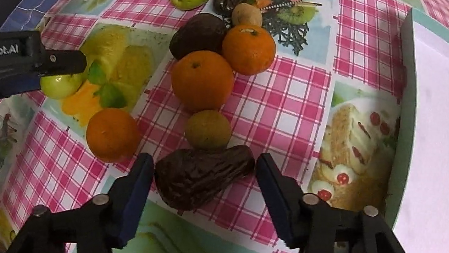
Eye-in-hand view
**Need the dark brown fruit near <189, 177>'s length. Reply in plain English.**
It's about 5.2 centimetres long.

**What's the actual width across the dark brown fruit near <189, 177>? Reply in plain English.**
Approximately 2.6 centimetres.

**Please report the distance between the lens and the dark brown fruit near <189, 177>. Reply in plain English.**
Looks like 9.9 centimetres.

